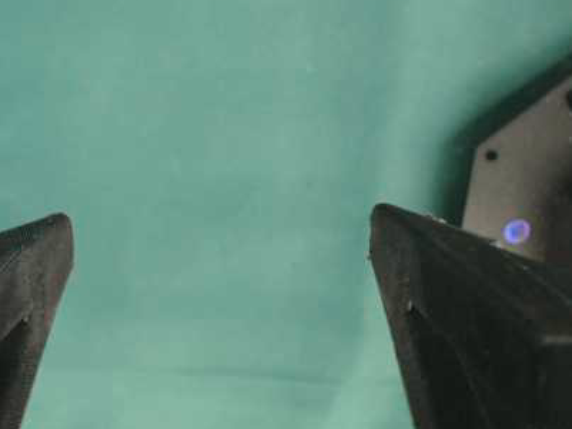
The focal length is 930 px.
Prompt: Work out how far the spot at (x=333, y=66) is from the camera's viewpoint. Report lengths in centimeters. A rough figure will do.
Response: 39 centimeters

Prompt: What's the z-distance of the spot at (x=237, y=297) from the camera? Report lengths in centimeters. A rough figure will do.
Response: 43 centimeters

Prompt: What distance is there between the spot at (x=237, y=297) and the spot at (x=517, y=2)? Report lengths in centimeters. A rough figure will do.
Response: 18 centimeters

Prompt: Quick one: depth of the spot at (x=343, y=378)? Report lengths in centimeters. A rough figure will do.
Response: 45 centimeters

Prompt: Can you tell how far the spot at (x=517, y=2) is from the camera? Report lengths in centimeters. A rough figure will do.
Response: 39 centimeters

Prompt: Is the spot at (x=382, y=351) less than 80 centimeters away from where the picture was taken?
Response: yes

